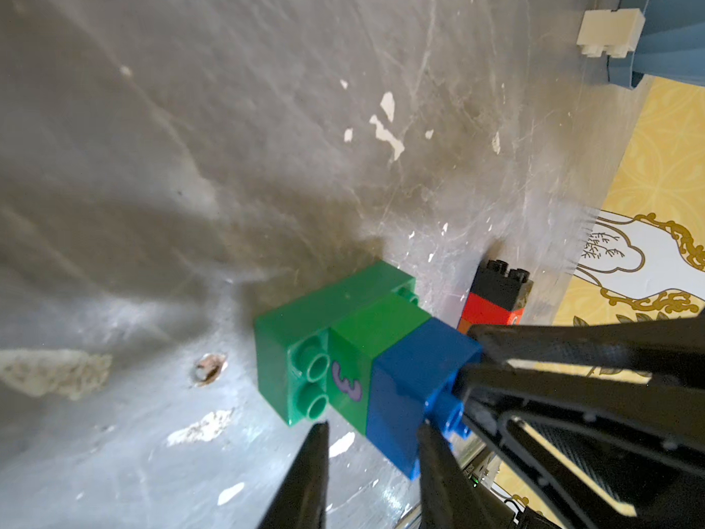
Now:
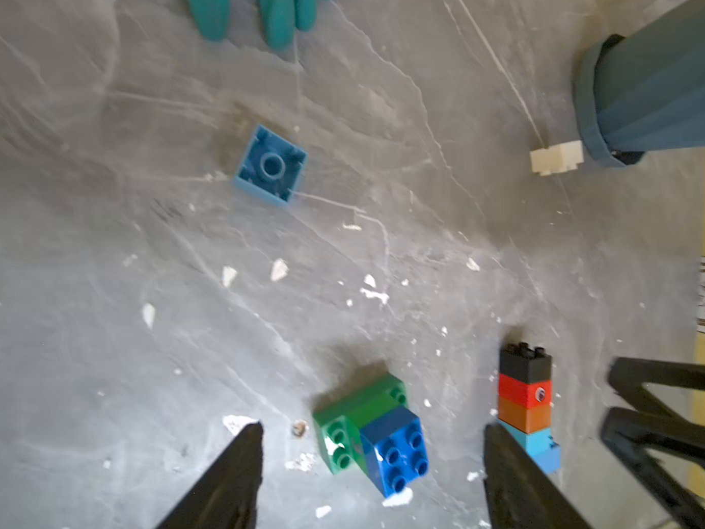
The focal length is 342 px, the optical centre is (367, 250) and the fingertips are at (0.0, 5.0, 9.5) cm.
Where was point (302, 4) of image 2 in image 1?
out of view
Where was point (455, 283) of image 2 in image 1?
[474, 162]
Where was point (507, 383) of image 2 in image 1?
[478, 306]
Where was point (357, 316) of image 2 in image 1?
[353, 168]
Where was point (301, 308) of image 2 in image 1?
[254, 104]
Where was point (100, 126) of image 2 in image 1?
out of view
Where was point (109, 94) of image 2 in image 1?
out of view
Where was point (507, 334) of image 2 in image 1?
[489, 247]
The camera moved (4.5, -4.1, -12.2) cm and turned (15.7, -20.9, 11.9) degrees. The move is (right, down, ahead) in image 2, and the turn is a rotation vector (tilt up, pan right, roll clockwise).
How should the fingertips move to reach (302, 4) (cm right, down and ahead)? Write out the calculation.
Match in image 1: out of view, so can't triangulate
Depth by eye: about 19.9 cm
Right of the camera: about -3.8 cm
Down from the camera: about -13.4 cm
Offset = (right, down, depth) - fingertips = (-3.8, -13.4, 19.9) - (0.0, 5.0, 9.5) = (-3.8, -18.4, 10.4) cm
Between the fingers? no
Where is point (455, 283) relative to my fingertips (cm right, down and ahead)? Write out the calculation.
Match in image 1: (474, 162)
Lens distortion: small
Without the rotation = (474, 162) rotated by (-15.7, 20.9, -11.9) degrees = (611, 213)
Parallax in x = 611 - 455 = 156 px
Pixels from centre = 611 - 367 = 244 px
Depth = (focal length * move right - pixels from centre * move ahead) / parallax = (342 * 4.5 - 244 * (-12.2)) / 156 = (1539 - (-2976.8)) / 156 = 4515.8 / 156 = 28.9 cm
Right of the camera: about 7.4 cm
Down from the camera: about 2.6 cm
Offset = (right, down, depth) - fingertips = (7.4, 2.6, 28.9) - (0.0, 5.0, 9.5) = (7.4, -2.4, 19.4) cm
Between the fingers? no
